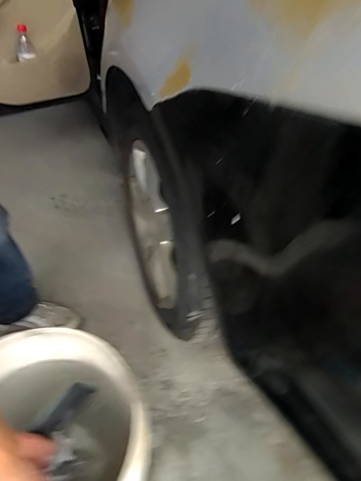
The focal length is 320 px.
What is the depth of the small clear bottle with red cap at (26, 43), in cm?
116.2
